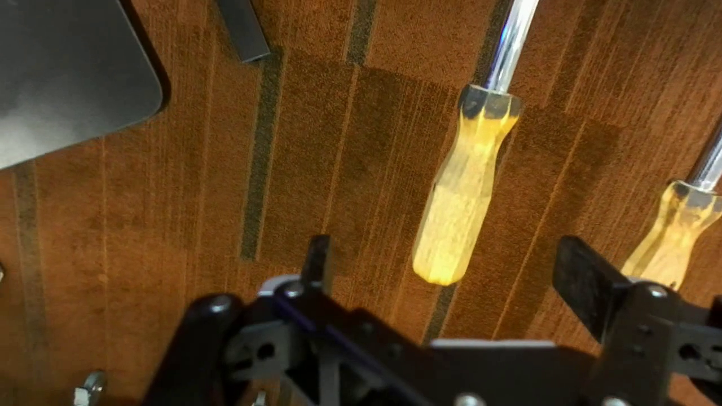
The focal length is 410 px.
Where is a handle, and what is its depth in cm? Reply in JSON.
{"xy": [459, 196], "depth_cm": 24.0}
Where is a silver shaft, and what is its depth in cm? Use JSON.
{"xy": [517, 24], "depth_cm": 20.1}
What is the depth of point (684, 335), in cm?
11.2
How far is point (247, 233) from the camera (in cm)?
118.2
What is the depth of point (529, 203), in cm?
116.2
